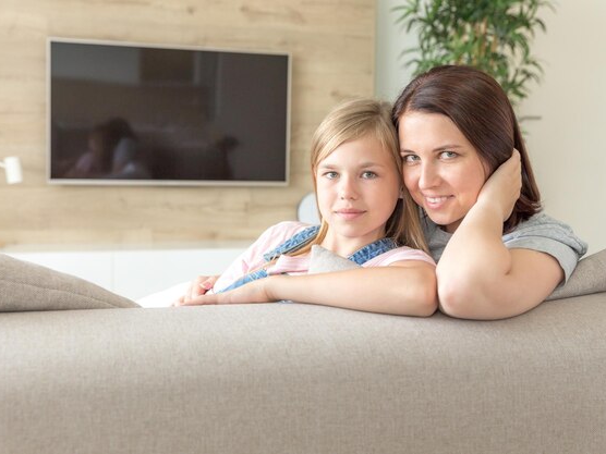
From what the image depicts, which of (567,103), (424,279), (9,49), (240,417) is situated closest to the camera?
(240,417)

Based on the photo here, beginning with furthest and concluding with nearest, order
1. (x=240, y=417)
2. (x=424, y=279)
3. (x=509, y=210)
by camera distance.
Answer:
(x=509, y=210) > (x=424, y=279) > (x=240, y=417)

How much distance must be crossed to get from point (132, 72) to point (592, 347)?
3759 millimetres

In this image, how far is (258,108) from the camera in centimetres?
479

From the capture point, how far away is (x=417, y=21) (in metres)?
4.78

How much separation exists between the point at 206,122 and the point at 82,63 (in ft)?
2.34

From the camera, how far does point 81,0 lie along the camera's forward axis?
445 centimetres

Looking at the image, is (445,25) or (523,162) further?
(445,25)

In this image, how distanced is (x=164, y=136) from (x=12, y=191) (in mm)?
829

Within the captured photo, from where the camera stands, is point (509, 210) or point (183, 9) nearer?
point (509, 210)

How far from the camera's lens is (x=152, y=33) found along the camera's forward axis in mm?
4582

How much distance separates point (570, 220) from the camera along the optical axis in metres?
5.59

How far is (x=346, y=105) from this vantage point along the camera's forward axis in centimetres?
168

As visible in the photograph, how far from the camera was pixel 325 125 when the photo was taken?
1.63m

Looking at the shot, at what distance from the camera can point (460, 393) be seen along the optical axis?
1.10m

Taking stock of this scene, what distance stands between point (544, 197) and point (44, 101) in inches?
120

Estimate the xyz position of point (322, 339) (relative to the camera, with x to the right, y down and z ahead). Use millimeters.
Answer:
(24, 143, 1104)

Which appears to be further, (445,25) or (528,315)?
(445,25)

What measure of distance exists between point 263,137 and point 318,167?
3.20 m

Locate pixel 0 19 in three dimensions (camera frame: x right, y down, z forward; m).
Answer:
(-1.51, -1.04, 4.35)

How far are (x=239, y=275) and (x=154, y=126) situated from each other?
2.93m

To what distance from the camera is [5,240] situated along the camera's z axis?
448 cm

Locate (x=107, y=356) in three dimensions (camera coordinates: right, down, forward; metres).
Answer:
(-0.23, 0.15, 1.02)
